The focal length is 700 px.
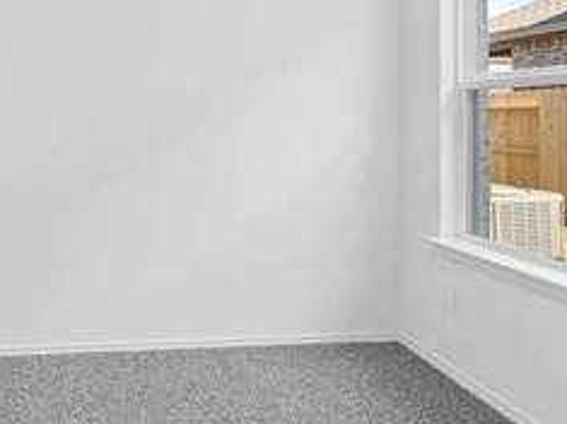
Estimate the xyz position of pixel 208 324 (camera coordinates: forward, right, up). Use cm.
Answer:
(340, -37, -53)

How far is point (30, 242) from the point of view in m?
3.08

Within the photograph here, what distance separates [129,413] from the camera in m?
2.57

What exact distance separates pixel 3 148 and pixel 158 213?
2.55ft

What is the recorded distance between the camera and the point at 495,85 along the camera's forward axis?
10.1ft

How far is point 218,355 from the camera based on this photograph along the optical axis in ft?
10.8

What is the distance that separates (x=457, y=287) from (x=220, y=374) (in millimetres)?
1041

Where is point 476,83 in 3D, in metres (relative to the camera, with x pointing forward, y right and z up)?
(3.17, 0.78, 0.55)

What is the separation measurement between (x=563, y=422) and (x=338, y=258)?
125 centimetres

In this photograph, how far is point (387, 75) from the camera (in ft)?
11.6

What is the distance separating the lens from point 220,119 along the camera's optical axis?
3.30 metres

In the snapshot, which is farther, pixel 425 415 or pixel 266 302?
pixel 266 302

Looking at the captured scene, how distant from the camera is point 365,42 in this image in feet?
11.4

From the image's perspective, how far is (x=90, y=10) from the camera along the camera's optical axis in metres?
3.05

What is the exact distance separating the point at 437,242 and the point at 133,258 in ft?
4.40

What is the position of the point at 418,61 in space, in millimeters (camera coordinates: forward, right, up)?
(3408, 597, 705)

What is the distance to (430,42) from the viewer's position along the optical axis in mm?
3311

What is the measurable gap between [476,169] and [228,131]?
1084 millimetres

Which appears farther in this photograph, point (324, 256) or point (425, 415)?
point (324, 256)

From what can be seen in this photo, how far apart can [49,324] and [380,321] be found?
5.23 feet

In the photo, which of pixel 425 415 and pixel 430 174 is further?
pixel 430 174
